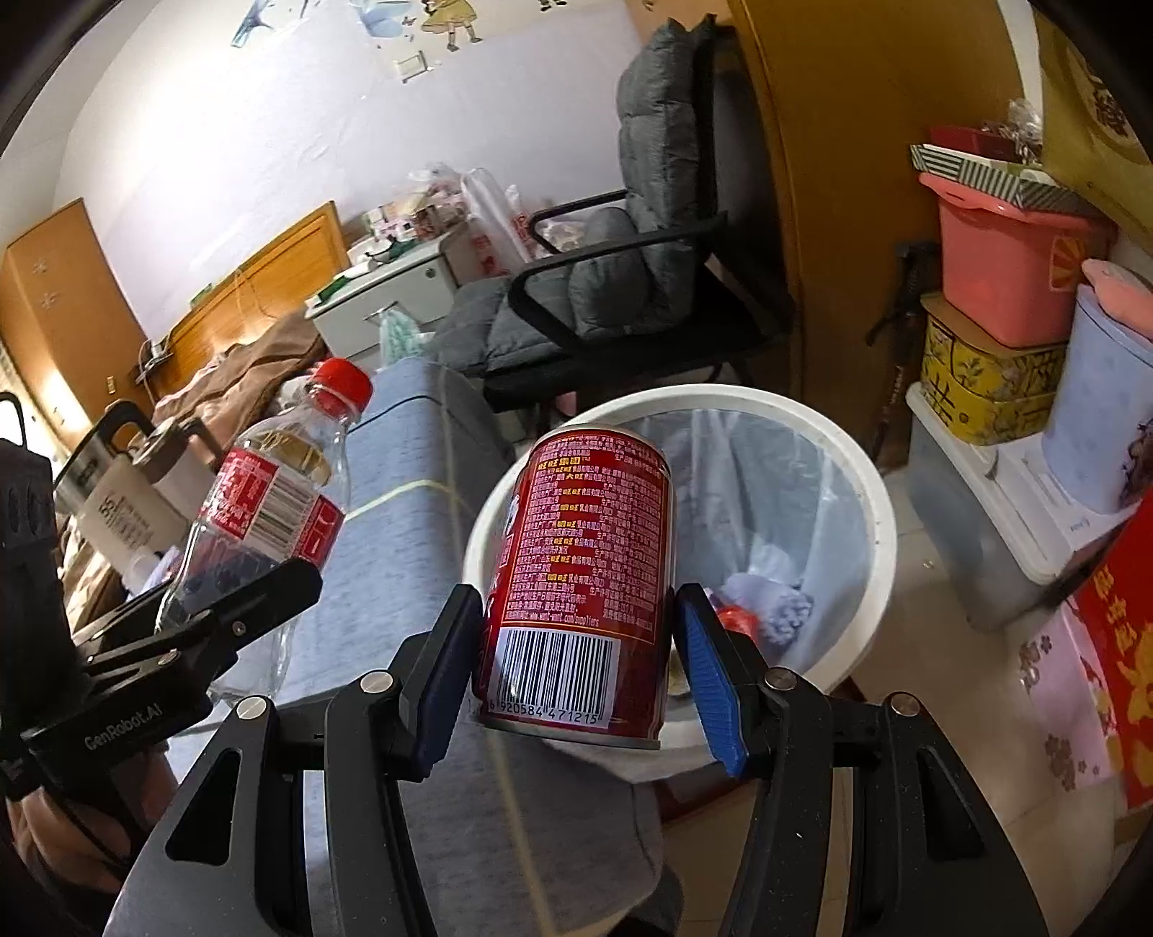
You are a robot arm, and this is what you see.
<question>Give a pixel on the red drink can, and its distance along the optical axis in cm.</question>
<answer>(x=584, y=577), 10 centimeters</answer>
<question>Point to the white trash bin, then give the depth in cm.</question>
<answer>(x=876, y=498), 19 centimeters</answer>
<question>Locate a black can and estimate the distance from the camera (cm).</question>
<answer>This photo doesn't show any black can.</answer>
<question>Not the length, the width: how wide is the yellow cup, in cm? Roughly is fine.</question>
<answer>There isn't a yellow cup in this view.</answer>
